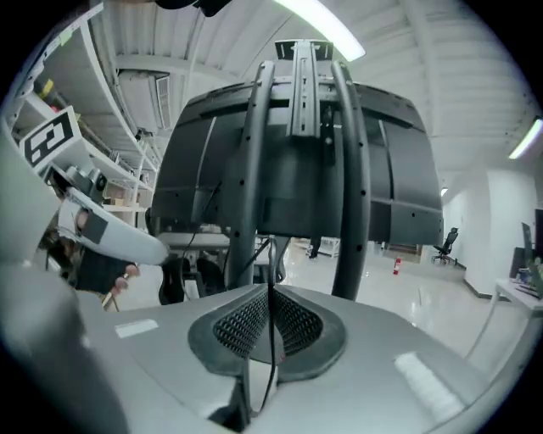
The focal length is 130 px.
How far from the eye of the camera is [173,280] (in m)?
0.563

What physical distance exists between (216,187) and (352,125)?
375 mm

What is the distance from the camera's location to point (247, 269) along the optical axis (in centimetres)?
21.7

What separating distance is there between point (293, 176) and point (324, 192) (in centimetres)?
8.4

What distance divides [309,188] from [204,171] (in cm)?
33.8

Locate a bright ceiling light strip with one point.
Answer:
(319,24)

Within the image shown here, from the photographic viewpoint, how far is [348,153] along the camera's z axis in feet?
0.678

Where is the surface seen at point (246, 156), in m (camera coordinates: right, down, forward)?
(-0.048, -0.118, 0.224)

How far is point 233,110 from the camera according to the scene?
0.307 meters

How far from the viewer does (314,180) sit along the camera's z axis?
290 mm

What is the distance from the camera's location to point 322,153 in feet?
0.949

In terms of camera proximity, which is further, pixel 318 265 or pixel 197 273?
pixel 318 265

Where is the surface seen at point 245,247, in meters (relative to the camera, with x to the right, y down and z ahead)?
(-0.047, 0.050, 0.219)

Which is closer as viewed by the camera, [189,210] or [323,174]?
[323,174]

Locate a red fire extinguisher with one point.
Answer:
(397,266)

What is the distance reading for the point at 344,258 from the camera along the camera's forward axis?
0.199m

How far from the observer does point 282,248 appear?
128.7cm

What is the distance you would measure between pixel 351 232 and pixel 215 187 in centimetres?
37.0

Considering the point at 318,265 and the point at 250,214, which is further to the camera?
the point at 318,265
